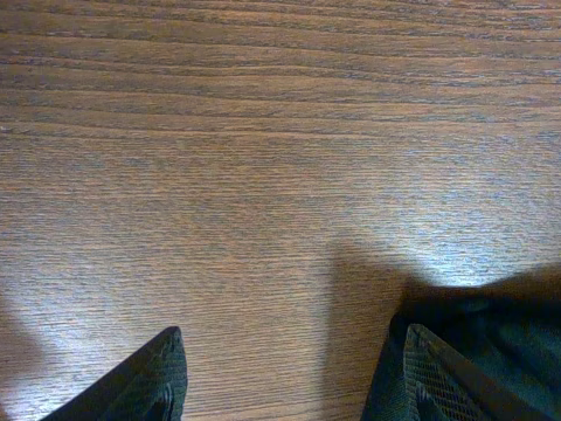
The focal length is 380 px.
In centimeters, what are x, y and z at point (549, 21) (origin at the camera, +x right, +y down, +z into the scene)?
(10.8, -7.6, 14.6)

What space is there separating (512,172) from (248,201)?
118mm

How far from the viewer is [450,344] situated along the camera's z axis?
184 mm

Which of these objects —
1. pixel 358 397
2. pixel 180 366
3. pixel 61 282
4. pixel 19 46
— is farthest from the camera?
pixel 358 397

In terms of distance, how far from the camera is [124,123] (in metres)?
0.148

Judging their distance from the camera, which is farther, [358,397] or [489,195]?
[358,397]

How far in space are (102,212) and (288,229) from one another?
0.077 meters

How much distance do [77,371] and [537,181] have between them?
230 mm

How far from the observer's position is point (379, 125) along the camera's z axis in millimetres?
154

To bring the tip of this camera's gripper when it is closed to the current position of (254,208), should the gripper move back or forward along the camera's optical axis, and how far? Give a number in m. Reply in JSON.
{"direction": "forward", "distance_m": 0.067}

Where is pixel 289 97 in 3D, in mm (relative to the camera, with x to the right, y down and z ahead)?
(4, -44, 149)

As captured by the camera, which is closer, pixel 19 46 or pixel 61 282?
pixel 19 46

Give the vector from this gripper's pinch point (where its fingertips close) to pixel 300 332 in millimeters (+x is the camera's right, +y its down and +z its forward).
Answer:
(6, 25, 87)

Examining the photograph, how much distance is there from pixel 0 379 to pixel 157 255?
0.097 m

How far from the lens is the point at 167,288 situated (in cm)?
17.0

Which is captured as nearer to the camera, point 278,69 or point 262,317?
point 278,69

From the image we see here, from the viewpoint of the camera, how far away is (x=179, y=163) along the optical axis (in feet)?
0.505

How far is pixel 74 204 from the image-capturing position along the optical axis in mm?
156

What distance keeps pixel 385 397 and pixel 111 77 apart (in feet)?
0.620

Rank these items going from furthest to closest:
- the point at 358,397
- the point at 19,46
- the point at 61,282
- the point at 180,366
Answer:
the point at 358,397 > the point at 61,282 > the point at 19,46 > the point at 180,366

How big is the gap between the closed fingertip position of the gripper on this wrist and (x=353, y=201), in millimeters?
83

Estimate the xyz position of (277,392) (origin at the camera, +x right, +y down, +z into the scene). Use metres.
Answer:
(-0.001, 0.092, 0.192)

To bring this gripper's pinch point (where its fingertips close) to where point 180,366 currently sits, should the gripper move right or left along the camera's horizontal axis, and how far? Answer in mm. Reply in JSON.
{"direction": "left", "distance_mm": 27}

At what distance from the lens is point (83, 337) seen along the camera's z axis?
6.89 inches

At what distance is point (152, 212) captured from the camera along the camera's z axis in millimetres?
159

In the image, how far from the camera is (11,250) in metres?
0.160

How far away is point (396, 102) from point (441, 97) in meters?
0.019
